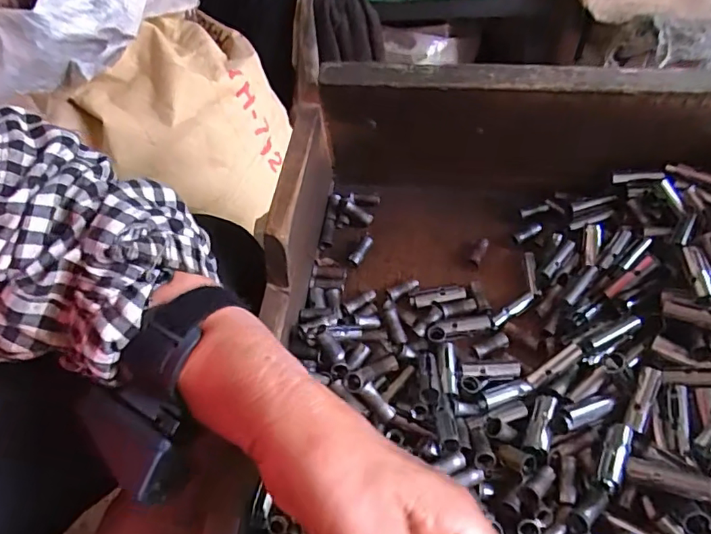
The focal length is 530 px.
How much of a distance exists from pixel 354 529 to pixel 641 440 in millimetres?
188

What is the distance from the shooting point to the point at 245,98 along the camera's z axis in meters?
0.622

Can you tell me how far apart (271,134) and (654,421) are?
537mm

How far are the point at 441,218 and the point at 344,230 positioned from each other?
0.079m

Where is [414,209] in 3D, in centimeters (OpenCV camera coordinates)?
(4.9, -4.8, 43.7)

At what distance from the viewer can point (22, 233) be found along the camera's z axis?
0.904 feet

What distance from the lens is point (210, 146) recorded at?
1.994 ft

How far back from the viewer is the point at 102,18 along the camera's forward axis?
1.671ft

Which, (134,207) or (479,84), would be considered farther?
(479,84)

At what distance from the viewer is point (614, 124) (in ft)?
1.190

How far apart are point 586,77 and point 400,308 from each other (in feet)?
0.653

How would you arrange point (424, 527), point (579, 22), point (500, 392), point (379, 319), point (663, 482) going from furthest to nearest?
point (579, 22) → point (379, 319) → point (500, 392) → point (663, 482) → point (424, 527)

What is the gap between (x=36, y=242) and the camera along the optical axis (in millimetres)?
281

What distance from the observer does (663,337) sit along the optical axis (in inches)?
12.51

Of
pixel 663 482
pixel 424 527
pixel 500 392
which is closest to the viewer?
pixel 424 527

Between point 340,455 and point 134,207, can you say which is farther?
point 134,207

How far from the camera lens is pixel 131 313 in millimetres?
253

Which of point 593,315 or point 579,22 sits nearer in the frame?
point 593,315

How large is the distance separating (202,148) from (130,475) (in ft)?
1.403

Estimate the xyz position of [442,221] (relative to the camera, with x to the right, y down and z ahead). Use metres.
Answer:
(0.071, -0.037, 0.426)

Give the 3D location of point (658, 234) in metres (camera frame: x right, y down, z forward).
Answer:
(0.210, -0.023, 0.362)

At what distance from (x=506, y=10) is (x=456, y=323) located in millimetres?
618

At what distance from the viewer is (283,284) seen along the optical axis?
337 millimetres
